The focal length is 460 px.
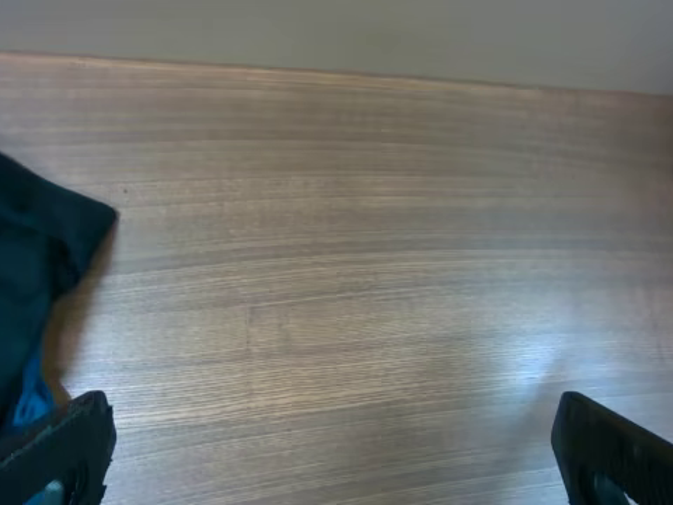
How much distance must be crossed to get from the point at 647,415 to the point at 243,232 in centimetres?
48.6

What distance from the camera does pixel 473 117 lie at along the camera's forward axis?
1.900 ft

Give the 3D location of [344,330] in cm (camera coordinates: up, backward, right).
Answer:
(-7.8, -45.5, 0.8)

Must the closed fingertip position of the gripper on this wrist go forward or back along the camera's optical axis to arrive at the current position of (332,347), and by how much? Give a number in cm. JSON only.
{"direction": "forward", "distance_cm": 35.3}

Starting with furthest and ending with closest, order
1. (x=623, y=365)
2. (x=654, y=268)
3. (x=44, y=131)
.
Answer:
1. (x=654, y=268)
2. (x=623, y=365)
3. (x=44, y=131)

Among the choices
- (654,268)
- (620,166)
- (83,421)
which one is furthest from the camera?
(620,166)

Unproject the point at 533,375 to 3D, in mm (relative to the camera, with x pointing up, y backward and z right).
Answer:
(-132, -485, 211)

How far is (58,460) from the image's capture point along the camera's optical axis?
7.7 cm

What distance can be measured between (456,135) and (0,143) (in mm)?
494

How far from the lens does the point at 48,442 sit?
0.242 ft

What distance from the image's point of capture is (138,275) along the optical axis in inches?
16.89

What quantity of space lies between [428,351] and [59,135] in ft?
1.421

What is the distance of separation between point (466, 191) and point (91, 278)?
41.1 centimetres

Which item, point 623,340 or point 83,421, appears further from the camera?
point 623,340

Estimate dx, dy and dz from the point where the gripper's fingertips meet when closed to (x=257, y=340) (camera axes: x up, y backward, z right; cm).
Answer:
(-5.0, -33.9, -7.5)

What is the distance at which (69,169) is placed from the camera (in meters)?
0.447

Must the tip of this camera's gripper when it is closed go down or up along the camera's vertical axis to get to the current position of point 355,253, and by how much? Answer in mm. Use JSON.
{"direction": "up", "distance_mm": 33}

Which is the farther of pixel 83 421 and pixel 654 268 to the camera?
pixel 654 268

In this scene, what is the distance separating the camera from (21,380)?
13.76 inches

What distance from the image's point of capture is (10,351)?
33.8 centimetres

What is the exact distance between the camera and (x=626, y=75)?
61.5cm

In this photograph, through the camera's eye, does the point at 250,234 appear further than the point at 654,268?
No

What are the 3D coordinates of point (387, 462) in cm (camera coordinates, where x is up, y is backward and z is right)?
(-19.7, -42.4, 4.8)

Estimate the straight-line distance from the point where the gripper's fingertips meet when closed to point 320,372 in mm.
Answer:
352

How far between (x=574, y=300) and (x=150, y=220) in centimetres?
47.4

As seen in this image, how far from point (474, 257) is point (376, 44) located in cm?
26.6

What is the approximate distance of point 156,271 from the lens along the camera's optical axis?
0.434m
